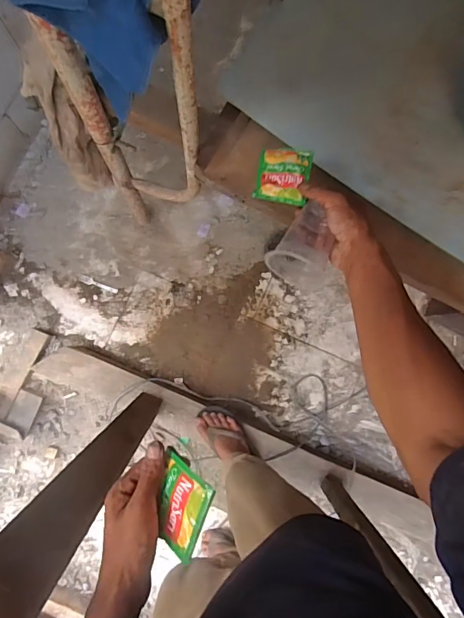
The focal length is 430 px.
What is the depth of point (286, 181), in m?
0.59
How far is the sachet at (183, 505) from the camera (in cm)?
41.3
